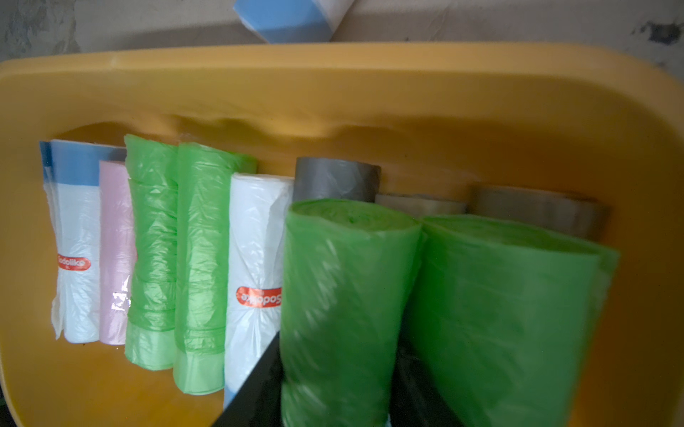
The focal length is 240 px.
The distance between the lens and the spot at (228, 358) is 5.7in.
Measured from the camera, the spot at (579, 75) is 2.5in away.
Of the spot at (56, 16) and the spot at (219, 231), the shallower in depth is the spot at (219, 231).
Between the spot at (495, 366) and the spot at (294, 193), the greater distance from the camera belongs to the spot at (294, 193).
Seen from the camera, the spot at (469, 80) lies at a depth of 2.9in.
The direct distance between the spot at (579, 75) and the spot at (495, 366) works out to 3.0in.
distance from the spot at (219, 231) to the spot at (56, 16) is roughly 11.0in
